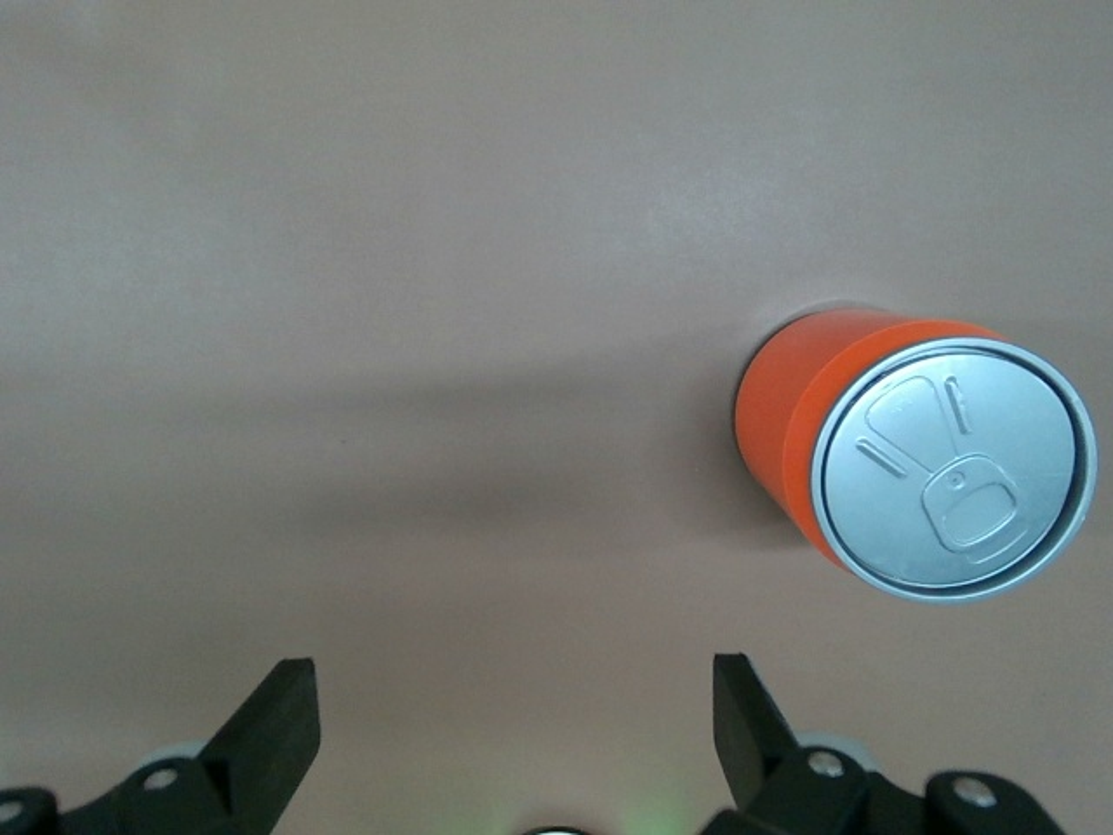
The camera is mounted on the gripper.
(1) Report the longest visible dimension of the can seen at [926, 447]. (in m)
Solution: It's 0.248 meters long.
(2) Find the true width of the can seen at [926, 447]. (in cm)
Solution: The can seen at [926, 447]: about 16.2 centimeters.
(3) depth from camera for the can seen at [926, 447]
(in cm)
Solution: Roughly 39.7 centimeters from the viewpoint.
